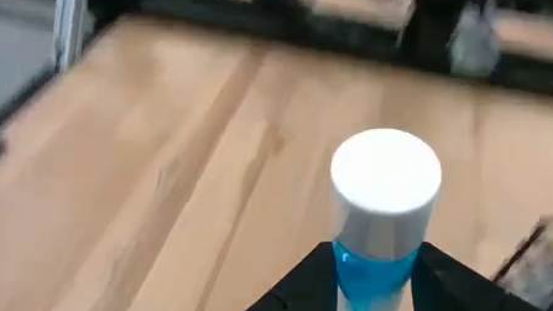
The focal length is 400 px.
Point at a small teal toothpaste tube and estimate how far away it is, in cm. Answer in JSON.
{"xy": [385, 162], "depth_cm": 7.9}
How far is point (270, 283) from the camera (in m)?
0.281
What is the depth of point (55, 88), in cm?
38.7
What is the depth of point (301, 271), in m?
0.083
